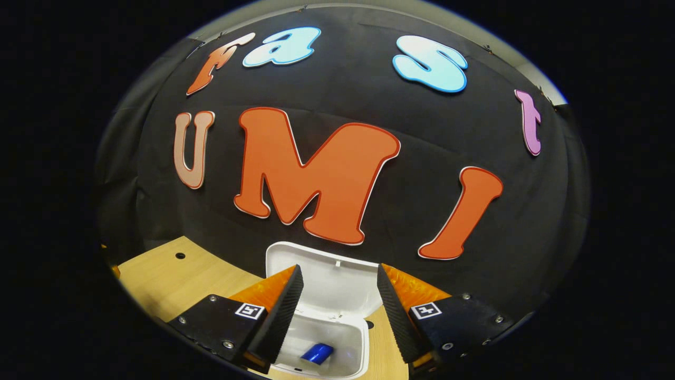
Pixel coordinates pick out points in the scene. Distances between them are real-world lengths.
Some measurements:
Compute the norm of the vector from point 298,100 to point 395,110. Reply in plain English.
They're about 177 millimeters apart.
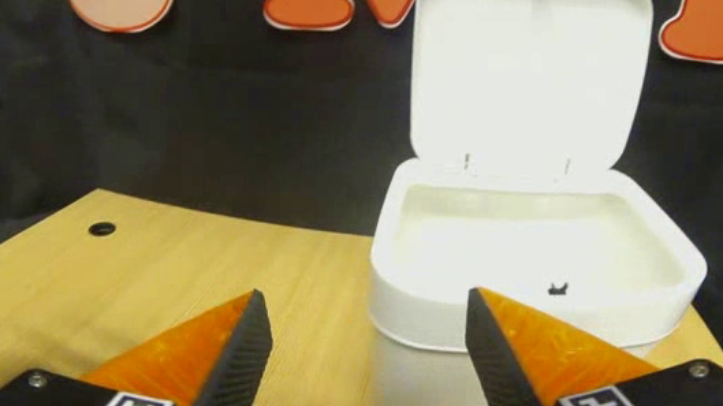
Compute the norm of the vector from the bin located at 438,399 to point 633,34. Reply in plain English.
They're about 317 millimeters apart.
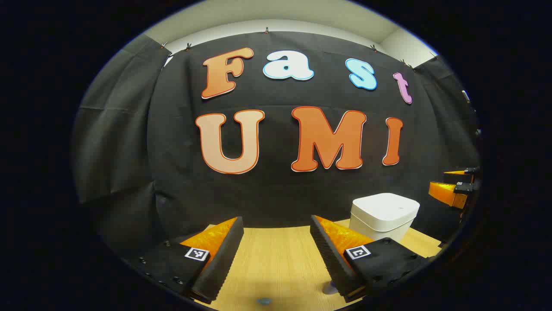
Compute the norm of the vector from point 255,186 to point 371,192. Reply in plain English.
They're about 580 millimeters apart.
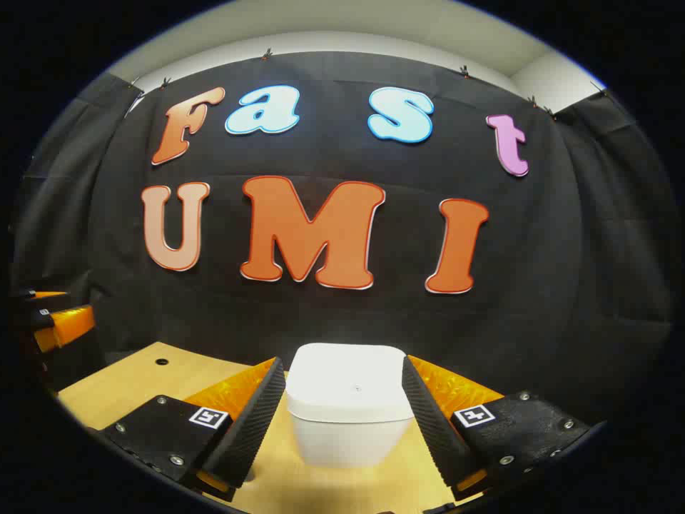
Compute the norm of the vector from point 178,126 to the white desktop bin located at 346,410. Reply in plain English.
They're about 980 millimeters apart.
